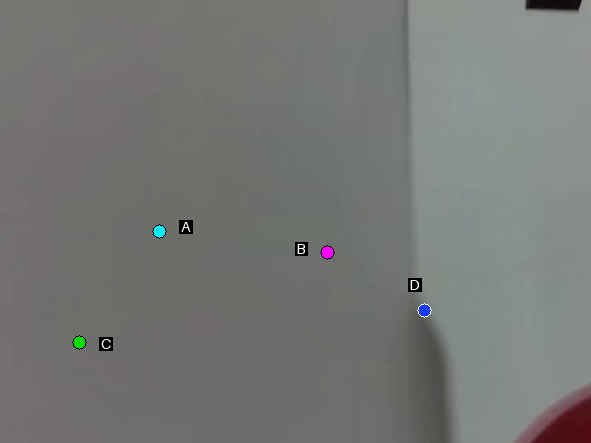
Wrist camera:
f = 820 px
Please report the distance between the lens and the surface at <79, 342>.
396 millimeters
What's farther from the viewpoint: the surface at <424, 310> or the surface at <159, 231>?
the surface at <424, 310>
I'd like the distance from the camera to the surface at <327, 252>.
499 millimeters
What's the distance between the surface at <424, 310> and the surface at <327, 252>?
72 millimeters
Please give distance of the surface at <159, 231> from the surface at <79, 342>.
74 millimeters
